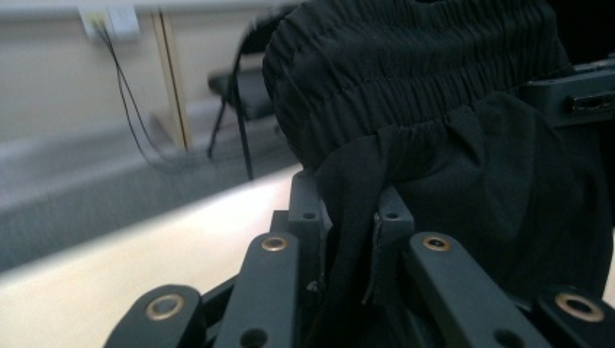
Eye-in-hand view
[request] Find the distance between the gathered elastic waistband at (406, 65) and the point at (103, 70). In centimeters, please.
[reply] 139.7 cm
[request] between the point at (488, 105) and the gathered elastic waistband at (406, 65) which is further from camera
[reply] the point at (488, 105)
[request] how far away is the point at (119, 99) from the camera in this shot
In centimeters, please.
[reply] 129.0 cm
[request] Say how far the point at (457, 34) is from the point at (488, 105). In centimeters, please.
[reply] 3.7 cm
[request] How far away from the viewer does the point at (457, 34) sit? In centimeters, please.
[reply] 14.3 cm
